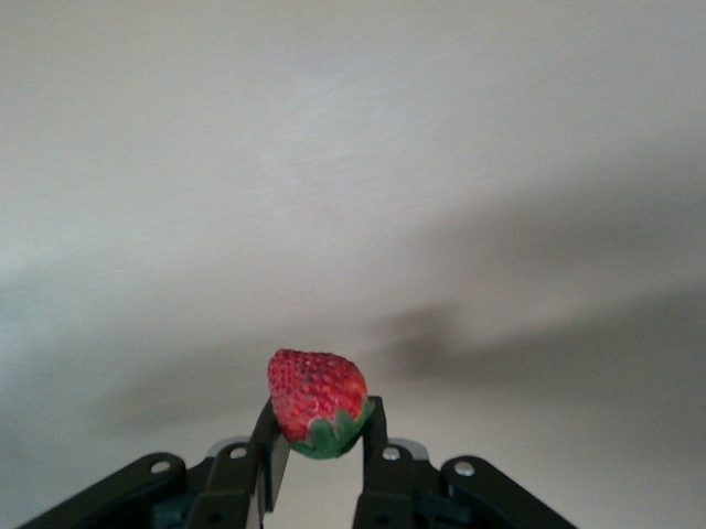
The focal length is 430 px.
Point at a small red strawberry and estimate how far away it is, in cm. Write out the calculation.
Pixel: (322, 407)
Edges: (319, 353), (319, 457)
Apparent size = 457 - 353 = 104 px
True size ≈ 3.1 cm
Depth = focal length · true size / apparent size = 430 · 3.1 / 104 = 12.8 cm
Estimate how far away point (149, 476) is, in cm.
10.4
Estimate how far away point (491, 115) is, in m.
0.189
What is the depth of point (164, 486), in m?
0.103
